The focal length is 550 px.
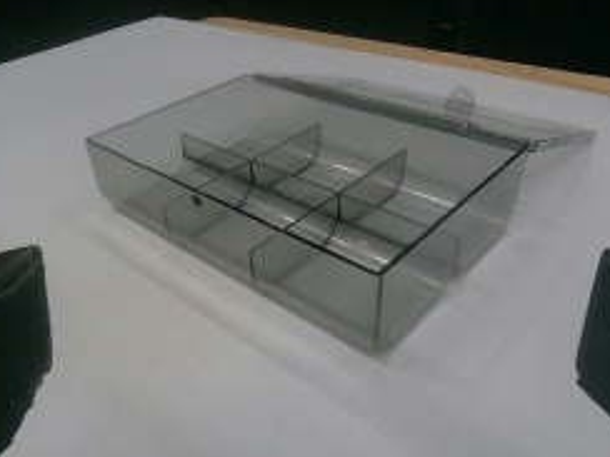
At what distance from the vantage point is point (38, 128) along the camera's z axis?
40.0 centimetres

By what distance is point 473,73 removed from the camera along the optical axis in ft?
1.535

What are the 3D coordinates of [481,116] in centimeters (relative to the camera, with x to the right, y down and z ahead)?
(12.1, -7.8, 39.1)

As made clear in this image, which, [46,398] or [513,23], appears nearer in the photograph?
[46,398]

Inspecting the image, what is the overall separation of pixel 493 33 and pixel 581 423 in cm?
137.5

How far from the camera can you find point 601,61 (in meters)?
1.341

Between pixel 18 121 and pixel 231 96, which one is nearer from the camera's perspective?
pixel 231 96

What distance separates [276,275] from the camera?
22.4 centimetres

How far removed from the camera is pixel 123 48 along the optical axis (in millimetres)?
564

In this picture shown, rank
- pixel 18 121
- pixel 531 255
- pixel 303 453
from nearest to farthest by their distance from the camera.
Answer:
pixel 303 453, pixel 531 255, pixel 18 121

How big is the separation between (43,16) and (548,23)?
1.122m

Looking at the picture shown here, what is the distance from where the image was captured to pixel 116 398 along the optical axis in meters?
0.194

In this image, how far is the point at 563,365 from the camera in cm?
20.8

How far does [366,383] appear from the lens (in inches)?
7.90

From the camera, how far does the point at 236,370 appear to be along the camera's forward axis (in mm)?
205

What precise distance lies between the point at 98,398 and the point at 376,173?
0.174 metres

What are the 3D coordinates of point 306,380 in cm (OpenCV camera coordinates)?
(0.0, 5.7, 20.2)

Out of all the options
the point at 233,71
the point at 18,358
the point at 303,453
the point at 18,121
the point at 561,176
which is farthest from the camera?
the point at 233,71

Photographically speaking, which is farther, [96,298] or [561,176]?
[561,176]

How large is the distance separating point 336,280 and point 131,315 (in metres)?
0.095

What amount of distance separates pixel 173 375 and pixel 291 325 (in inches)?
2.05

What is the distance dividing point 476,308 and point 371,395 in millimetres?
66

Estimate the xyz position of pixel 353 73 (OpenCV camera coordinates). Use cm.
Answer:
(4.1, -13.3, 47.4)
